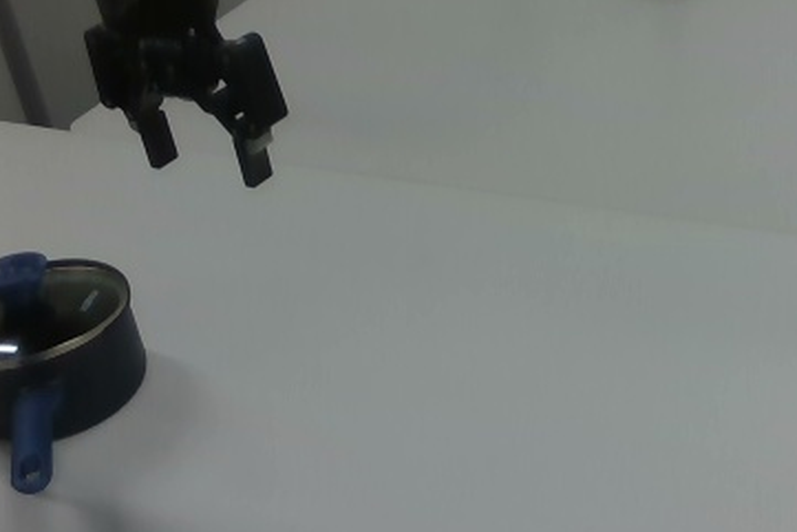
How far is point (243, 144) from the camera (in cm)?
87.7
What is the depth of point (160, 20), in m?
0.831
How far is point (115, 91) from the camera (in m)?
0.923
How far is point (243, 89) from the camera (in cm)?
84.2
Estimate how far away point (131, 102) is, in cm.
91.6
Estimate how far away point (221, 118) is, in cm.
86.9
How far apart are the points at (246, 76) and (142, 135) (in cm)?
12.9
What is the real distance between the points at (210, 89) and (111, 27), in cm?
7.4
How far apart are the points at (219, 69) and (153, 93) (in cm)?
6.6
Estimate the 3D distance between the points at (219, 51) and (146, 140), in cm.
11.7
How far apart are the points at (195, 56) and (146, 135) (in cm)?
10.1
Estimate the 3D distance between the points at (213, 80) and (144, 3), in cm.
7.1
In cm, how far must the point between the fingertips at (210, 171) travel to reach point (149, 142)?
4.9
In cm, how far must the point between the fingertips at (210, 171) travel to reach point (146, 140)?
5.1
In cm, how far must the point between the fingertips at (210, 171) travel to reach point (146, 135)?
5.2
